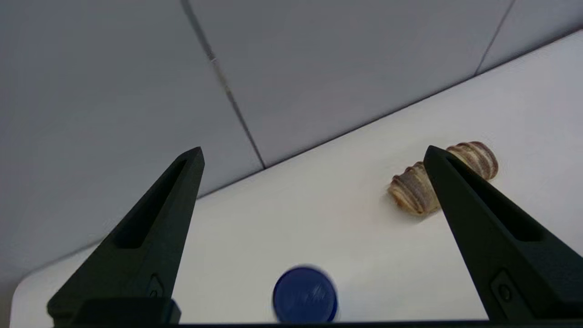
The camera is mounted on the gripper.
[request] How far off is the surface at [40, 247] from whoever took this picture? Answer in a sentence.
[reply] From the lens, the surface at [40, 247] is about 16.0 inches away.
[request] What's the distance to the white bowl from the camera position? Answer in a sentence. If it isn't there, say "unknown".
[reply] unknown
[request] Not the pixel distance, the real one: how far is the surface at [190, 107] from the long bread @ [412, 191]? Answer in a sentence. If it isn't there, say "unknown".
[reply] The long bread @ [412, 191] lies at a distance from the surface at [190, 107] of about 11.6 inches.
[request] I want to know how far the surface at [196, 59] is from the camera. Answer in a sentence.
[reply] The range from the camera to the surface at [196, 59] is 11.1 inches.
